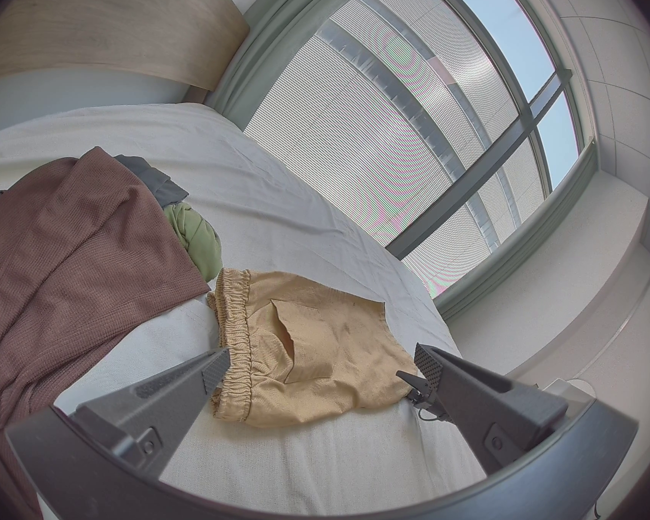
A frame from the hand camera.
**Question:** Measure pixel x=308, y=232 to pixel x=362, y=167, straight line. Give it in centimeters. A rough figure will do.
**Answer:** roughly 79 centimeters

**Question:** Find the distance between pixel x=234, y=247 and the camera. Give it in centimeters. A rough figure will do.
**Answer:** I'd say 34 centimeters.

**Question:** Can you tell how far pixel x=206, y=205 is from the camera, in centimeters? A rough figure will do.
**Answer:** About 34 centimeters.

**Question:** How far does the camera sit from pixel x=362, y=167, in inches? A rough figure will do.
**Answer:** Depth: 45 inches.

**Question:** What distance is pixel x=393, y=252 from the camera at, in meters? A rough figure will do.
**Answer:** That's 1.49 meters.

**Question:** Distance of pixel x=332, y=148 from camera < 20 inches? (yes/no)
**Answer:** No.

